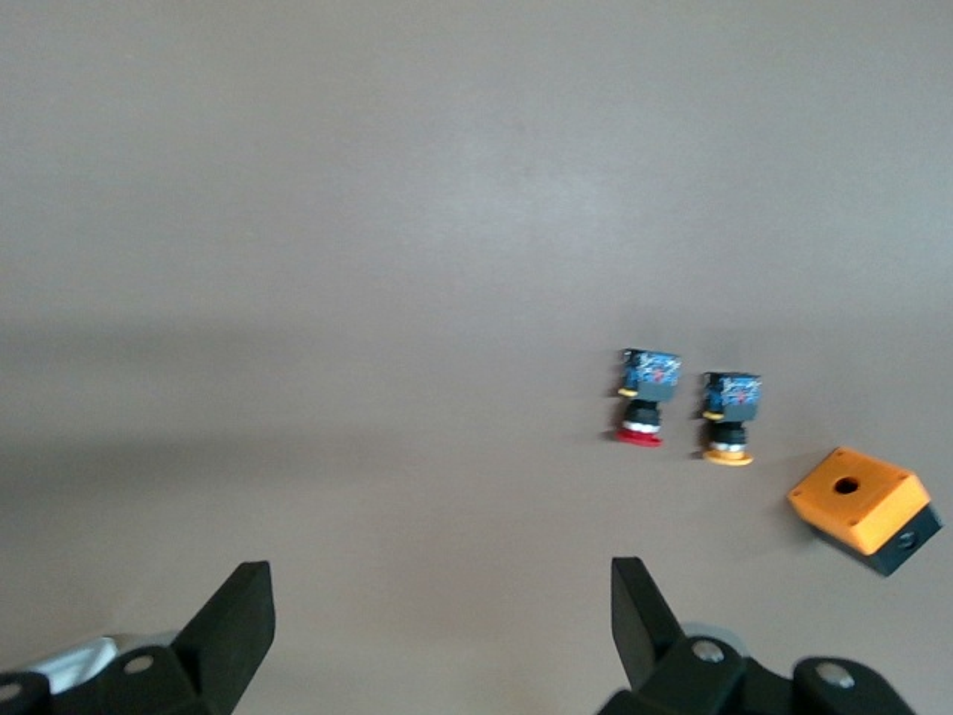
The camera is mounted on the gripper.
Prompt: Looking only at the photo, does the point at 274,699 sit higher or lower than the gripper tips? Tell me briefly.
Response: In the photo, the point at 274,699 appears lower than the gripper tips.

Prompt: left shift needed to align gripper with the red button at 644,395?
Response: nope

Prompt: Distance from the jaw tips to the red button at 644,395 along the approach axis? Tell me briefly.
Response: 30cm more.

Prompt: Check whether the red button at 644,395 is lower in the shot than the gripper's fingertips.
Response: Nope.

